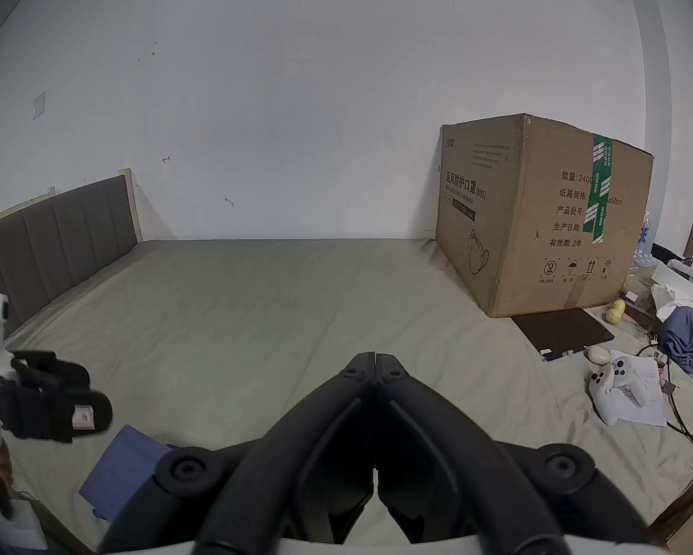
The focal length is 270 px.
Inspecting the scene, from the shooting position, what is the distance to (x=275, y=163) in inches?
40.94

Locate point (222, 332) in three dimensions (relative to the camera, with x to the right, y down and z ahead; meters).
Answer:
(-0.291, 0.134, 0.593)

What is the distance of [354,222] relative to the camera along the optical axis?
114.7cm

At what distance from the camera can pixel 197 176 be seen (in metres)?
1.068

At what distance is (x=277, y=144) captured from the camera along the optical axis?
3.296 ft

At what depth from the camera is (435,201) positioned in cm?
109.2

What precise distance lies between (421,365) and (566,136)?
587 mm

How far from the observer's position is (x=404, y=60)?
2.681 ft

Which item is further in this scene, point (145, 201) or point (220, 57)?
point (145, 201)

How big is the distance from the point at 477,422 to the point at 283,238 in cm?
103.2

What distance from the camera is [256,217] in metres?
1.149

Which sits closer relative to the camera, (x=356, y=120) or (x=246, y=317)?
(x=246, y=317)

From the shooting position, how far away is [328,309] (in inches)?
26.94

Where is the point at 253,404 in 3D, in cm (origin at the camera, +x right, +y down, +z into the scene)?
(-16.1, 22.1, 42.6)

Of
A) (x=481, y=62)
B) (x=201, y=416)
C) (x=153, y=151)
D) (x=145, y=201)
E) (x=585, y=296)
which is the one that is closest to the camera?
(x=201, y=416)

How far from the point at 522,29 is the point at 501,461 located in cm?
146.5

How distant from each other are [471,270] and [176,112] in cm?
137.4
